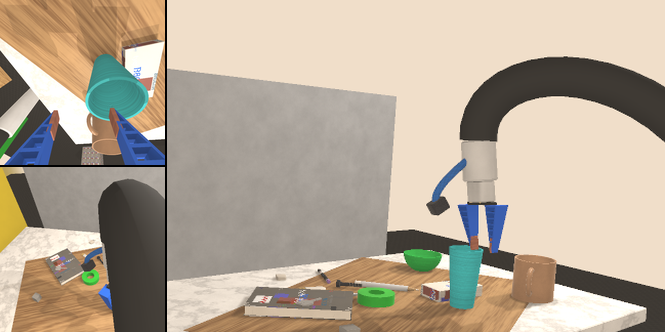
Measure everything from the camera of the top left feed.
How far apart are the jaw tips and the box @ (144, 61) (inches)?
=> 5.4
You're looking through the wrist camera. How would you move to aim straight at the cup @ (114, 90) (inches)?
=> 2.1 right and 0.1 up
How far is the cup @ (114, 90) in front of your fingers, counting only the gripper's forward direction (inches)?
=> 1.8
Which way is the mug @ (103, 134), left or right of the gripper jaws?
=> right
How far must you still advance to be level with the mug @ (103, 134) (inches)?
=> 1.8
